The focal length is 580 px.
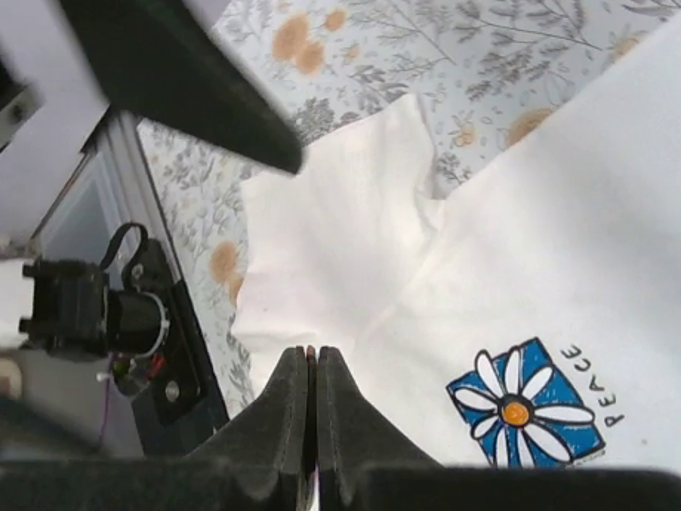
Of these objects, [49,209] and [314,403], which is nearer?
[314,403]

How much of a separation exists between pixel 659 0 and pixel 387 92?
19.0 centimetres

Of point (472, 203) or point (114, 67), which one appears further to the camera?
point (472, 203)

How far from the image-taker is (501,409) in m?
0.352

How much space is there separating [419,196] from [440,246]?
0.043 m

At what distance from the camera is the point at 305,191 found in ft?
1.635

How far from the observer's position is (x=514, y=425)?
13.57 inches

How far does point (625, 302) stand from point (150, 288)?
45.2cm

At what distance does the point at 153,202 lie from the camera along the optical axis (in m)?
0.651

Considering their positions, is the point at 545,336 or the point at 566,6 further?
the point at 566,6

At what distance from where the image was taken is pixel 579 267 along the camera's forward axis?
1.126 feet

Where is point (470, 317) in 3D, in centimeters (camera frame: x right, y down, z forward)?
(8.4, 4.1, 37.8)

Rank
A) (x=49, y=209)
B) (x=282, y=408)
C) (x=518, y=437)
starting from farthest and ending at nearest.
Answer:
(x=49, y=209) → (x=518, y=437) → (x=282, y=408)

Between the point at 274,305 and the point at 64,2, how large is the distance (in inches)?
13.31

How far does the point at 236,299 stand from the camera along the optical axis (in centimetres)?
53.1

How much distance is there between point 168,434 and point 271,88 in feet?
1.145

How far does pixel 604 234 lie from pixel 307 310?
221mm

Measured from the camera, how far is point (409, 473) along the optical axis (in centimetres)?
3.4

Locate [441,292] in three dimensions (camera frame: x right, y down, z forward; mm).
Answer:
(68, 25, 395)

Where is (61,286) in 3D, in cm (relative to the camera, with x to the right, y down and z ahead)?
(-23.8, 2.7, 48.5)

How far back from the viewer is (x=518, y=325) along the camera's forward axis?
357mm

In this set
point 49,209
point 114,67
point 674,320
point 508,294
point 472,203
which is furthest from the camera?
point 49,209

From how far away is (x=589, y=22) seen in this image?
0.374 meters
